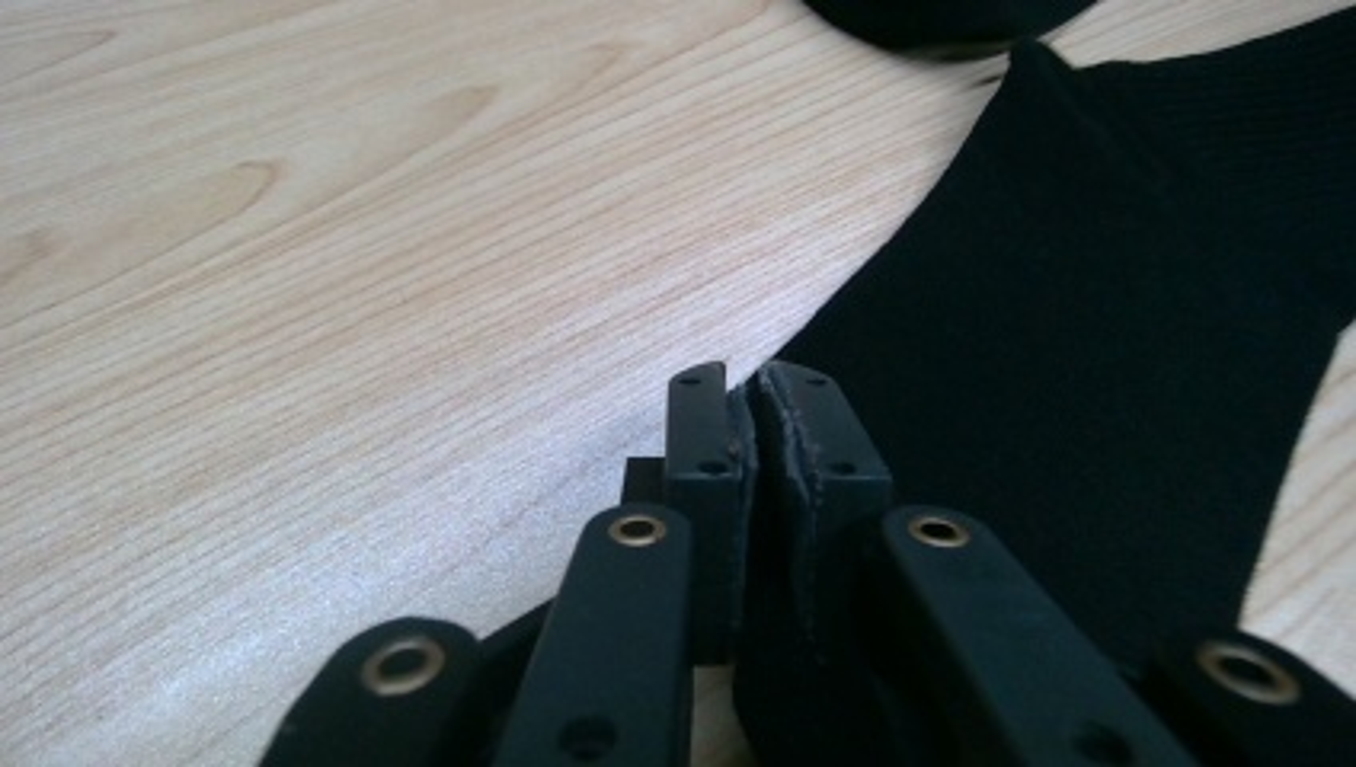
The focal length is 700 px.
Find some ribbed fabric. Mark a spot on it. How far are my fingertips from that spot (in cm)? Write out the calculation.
Where the fingertips would meet: pixel (737, 430), depth ≈ 11.4 cm
Ribbed fabric: pixel (1076, 340), depth ≈ 11.7 cm
Forward = object depth - fingertip depth = 11.7 - 11.4 = 0.3 cm
Right of the fingertips ≈ 5.8 cm
Down from the fingertips ≈ -1.5 cm
Distance = √(forward² + right² + down²) = √(0.3² + 5.8² + (-1.5)²) = 6.0 cm
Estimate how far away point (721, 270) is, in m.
0.14
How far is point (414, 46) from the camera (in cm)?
17.0
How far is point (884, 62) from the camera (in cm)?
17.9
